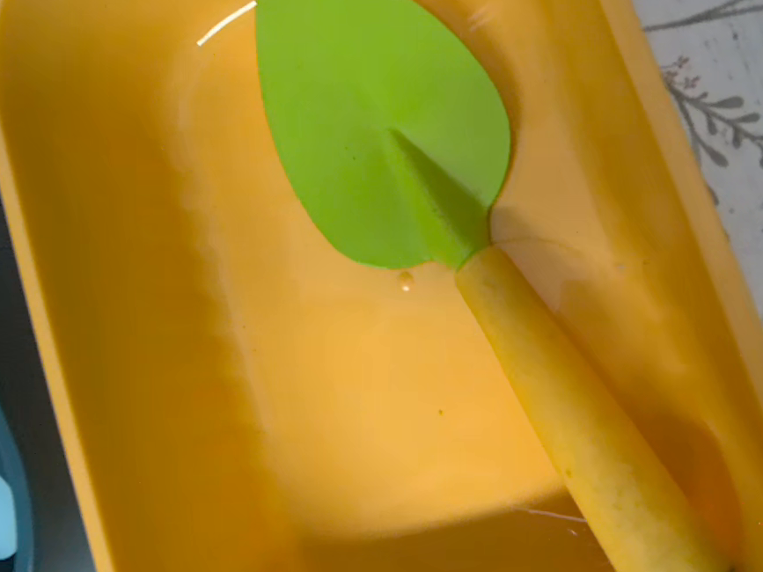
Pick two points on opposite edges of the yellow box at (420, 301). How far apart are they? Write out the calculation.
Physical span ~ 16.5 cm
Opposite edges: (52, 400), (720, 222)
Apparent span = sqrt((720 - 52)**2 + (400 - 222)**2) = 691 px
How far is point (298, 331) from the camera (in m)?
0.206
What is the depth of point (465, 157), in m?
0.187
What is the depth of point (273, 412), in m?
0.207
